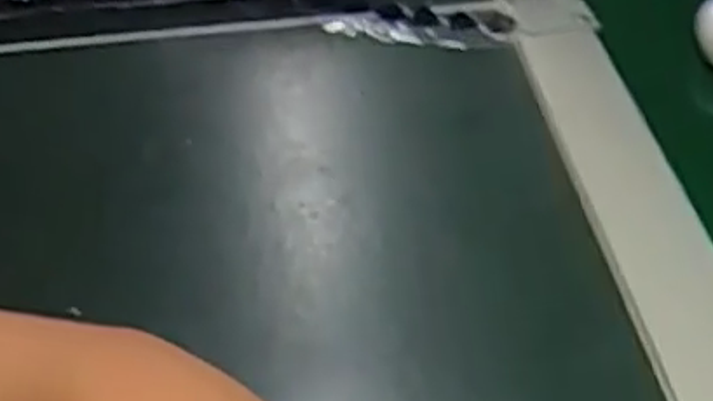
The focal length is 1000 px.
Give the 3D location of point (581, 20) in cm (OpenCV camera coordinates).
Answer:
(12.2, -9.8, 54.8)

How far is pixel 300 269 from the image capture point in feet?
1.353

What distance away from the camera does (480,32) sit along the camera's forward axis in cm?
54.6

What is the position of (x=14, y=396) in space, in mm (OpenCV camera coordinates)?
(-92, 53, 267)

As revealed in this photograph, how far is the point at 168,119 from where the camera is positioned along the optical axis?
0.493m

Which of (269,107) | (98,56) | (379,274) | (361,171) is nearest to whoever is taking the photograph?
(379,274)

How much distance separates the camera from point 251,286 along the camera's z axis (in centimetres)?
40.5

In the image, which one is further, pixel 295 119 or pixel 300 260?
pixel 295 119

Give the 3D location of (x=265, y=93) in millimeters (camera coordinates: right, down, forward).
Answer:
(-46, -55, 506)

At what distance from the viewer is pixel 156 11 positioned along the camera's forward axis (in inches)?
21.96

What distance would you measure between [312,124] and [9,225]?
0.161 metres

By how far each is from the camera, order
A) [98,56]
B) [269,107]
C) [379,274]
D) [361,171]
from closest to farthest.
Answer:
[379,274], [361,171], [269,107], [98,56]

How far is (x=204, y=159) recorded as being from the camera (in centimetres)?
47.1

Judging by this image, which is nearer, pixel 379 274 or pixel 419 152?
pixel 379 274

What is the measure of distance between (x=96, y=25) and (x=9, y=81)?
0.058 m

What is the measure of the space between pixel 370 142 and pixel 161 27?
0.535 feet

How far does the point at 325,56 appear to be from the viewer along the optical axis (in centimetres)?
52.7

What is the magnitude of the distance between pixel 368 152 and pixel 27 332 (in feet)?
0.686

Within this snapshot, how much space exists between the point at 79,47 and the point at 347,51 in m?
0.152

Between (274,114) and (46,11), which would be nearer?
(274,114)

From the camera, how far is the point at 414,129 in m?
0.465

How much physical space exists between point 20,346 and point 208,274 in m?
0.138

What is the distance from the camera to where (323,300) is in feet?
1.305
